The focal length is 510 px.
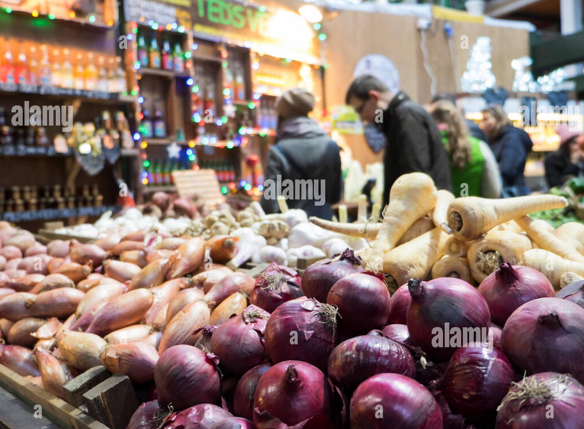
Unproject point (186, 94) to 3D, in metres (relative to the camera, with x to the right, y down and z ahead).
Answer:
(-1.18, -1.34, 5.72)

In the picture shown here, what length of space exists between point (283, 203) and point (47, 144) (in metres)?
2.95

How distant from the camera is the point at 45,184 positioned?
15.2 feet

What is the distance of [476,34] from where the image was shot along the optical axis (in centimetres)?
886

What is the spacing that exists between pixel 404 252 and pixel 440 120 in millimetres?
2191

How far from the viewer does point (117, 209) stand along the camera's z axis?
4.81 metres

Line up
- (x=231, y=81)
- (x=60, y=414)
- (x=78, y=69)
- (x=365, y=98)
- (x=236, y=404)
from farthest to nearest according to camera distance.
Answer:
(x=231, y=81) → (x=78, y=69) → (x=365, y=98) → (x=60, y=414) → (x=236, y=404)

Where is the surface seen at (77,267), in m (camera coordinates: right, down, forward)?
(-0.79, 0.20, 1.90)

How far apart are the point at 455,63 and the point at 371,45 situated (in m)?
1.75

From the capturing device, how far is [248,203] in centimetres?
414

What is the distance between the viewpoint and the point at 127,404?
110 centimetres

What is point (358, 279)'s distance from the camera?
990mm

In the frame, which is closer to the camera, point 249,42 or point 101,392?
point 101,392

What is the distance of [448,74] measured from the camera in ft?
28.0

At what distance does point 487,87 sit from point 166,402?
8.92m

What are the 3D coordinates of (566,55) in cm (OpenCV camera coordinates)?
(564, -328, 1053)

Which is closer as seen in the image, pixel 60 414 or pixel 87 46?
pixel 60 414

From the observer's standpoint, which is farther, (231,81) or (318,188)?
(231,81)

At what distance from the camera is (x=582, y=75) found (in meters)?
9.34

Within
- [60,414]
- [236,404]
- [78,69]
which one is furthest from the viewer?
[78,69]

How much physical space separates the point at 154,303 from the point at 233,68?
5.19 m

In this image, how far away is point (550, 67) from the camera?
10.9 metres

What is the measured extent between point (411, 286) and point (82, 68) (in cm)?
476
